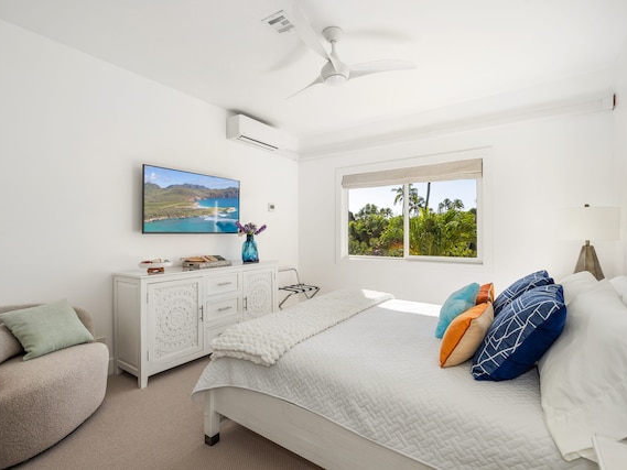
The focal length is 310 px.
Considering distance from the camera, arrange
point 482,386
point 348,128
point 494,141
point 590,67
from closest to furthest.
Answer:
point 482,386, point 590,67, point 494,141, point 348,128

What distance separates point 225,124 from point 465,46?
8.38 ft

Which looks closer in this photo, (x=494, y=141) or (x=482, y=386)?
(x=482, y=386)

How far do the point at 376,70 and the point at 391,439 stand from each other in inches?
90.2

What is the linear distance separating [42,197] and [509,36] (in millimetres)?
3633

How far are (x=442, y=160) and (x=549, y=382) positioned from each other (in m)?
2.87

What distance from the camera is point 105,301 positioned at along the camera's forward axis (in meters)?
2.67

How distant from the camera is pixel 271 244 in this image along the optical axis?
427 cm

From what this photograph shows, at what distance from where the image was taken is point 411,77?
2.83m

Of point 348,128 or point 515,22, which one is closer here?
point 515,22

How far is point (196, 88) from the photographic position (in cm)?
312

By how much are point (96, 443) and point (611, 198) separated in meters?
4.24

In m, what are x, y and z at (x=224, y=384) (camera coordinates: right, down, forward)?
(-0.49, 0.83, 1.72)

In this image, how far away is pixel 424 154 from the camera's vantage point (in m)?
3.61

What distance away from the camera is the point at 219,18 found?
6.89 ft

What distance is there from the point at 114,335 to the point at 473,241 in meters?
3.67

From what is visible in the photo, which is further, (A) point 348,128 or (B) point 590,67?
(A) point 348,128

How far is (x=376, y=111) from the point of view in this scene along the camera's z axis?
3.61 metres

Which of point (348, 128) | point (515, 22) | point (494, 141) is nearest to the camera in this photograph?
point (515, 22)

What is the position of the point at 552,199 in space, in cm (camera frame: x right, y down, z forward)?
(230, -34, 289)

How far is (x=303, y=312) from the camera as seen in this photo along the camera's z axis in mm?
2152

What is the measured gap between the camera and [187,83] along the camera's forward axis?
3.01m

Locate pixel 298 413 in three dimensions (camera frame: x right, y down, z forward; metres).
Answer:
(-0.07, 0.85, 1.47)
